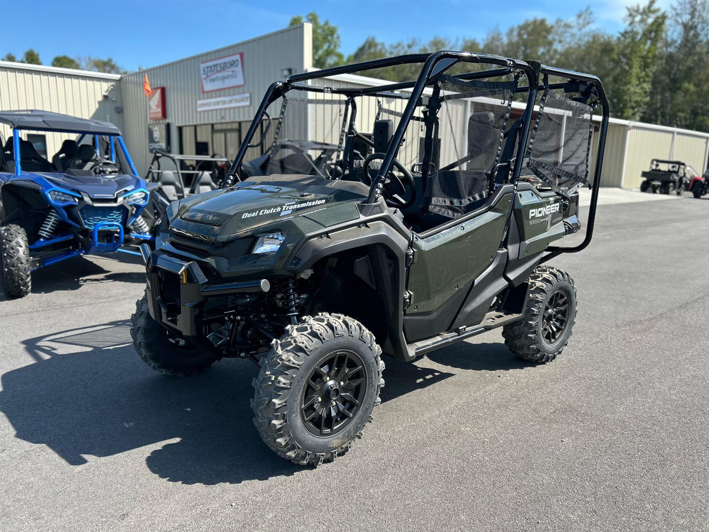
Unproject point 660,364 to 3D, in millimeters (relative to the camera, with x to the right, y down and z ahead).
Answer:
(2666, 853, 4867)

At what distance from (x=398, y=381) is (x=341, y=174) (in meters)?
2.15

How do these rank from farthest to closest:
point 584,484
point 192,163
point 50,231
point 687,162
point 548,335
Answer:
1. point 687,162
2. point 192,163
3. point 50,231
4. point 548,335
5. point 584,484

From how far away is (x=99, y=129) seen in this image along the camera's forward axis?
793 cm

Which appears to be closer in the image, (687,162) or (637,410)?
(637,410)

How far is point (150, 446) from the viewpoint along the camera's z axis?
330cm

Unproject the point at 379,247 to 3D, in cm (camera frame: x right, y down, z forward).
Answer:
(15, -11, 328)

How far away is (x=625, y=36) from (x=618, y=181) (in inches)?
1252

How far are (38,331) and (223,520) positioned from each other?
3.59 metres

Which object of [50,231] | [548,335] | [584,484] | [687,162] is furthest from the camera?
[687,162]

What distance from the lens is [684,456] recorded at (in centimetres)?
332

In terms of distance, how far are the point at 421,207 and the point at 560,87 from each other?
183cm

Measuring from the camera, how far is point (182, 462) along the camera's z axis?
313cm

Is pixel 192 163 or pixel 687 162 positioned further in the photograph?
pixel 687 162

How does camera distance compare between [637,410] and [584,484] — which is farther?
[637,410]

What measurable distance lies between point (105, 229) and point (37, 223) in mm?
1080

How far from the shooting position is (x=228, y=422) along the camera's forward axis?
3.60 m

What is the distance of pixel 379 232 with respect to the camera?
127 inches

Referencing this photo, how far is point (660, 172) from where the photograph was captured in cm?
2780

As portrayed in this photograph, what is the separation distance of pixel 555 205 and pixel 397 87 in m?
1.71

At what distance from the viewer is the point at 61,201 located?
6.55 metres

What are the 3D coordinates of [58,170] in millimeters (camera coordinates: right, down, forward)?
(-4257, -1369, 8055)

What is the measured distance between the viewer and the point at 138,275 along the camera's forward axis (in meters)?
7.84
